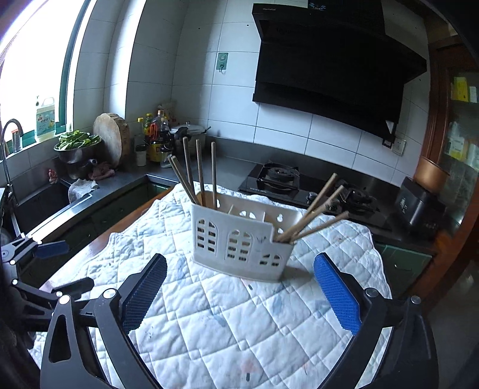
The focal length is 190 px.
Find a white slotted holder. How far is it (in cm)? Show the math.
Location: (233, 237)
Opposite edges: (191, 225), (292, 249)
Size in pixels = sqrt((292 - 191)^2 + (249 - 225)^2) = 104 px
True size ≈ 18.4 cm
Distance from the camera = focal length * true size / size in pixels = 190 * 18.4 / 104 = 33.6 cm
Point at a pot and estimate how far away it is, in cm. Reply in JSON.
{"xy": [193, 131], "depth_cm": 98.6}
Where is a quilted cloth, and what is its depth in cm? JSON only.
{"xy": [212, 329], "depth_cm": 24.5}
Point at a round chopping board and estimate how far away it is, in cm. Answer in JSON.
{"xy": [112, 127], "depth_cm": 67.3}
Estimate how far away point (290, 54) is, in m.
0.728
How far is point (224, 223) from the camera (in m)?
0.299
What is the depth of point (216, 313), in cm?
27.6
